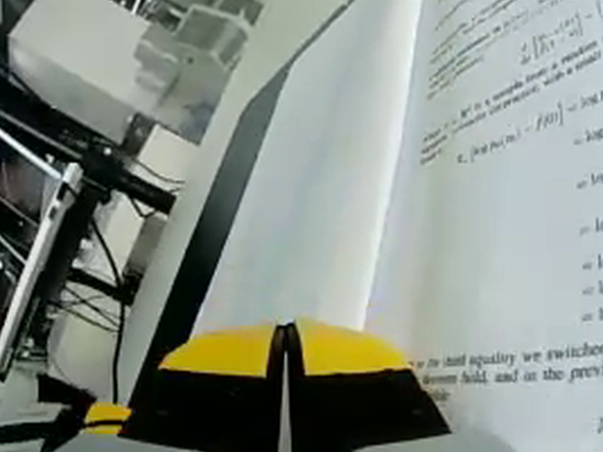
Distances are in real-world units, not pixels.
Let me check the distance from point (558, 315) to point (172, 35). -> ~3919 mm
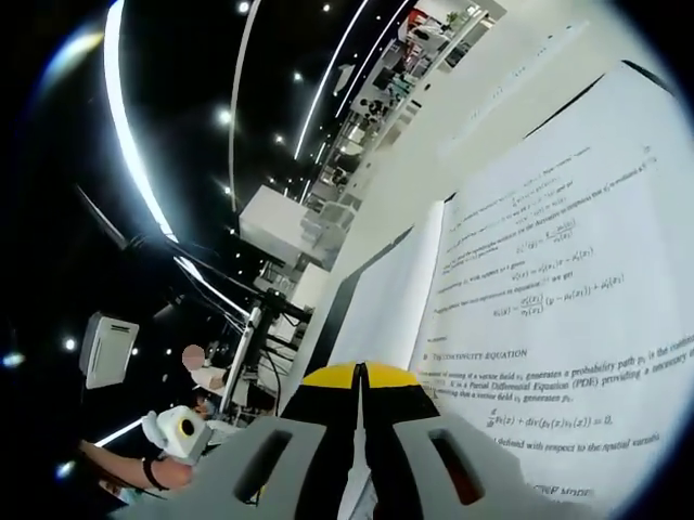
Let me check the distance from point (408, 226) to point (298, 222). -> ~4395 mm
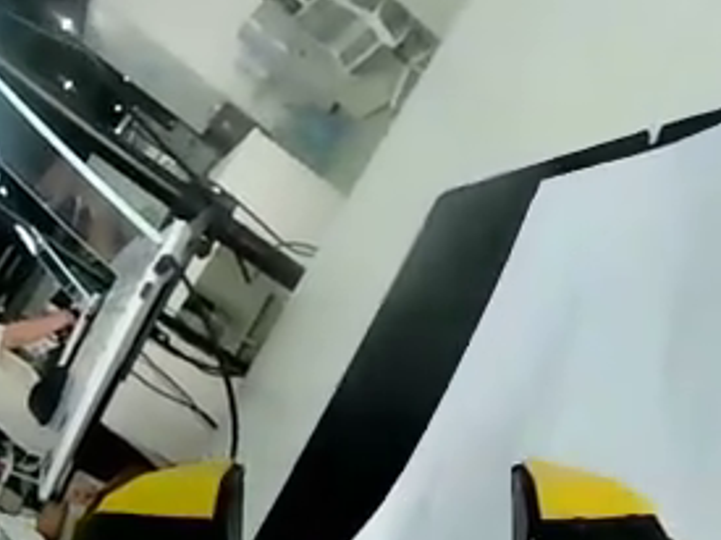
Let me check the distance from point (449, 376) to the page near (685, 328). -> ~139 mm
